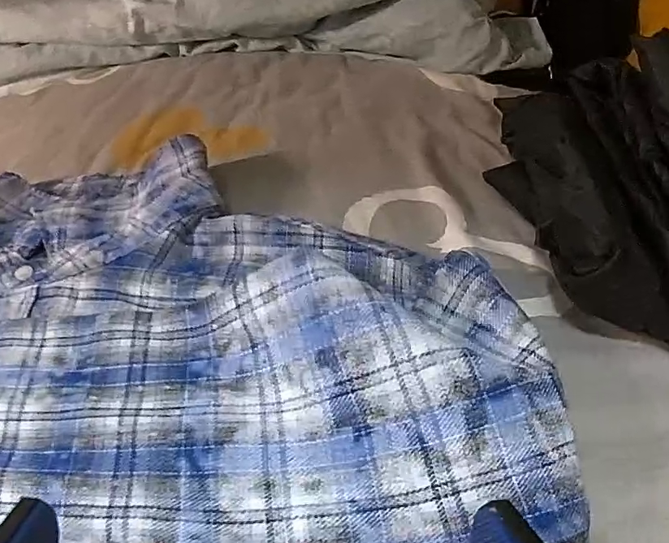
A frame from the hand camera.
In camera coordinates, the plaid shirt at (148, 397) has a depth of 0.180 m.
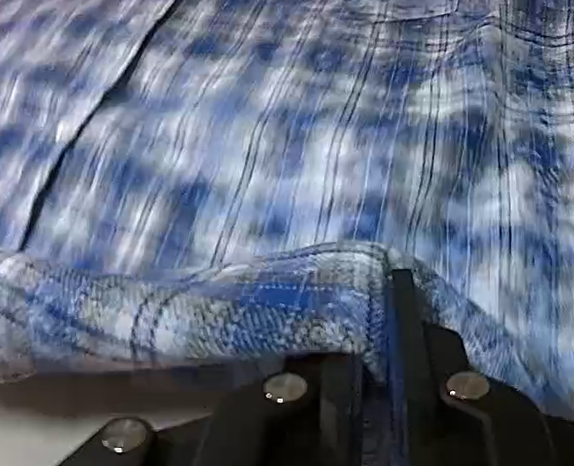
In camera coordinates, the raised hem at (36, 306) has a depth of 0.135 m.
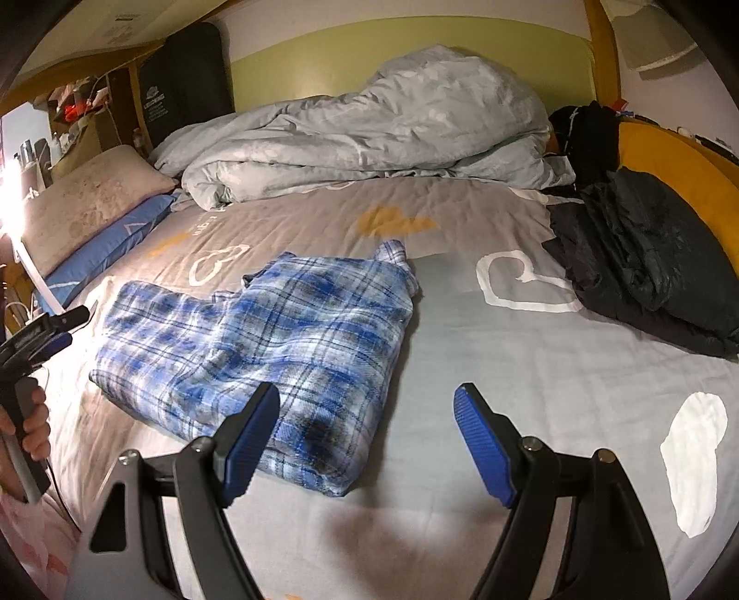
In camera coordinates, the spot at (463, 298) has a depth of 0.279 m.
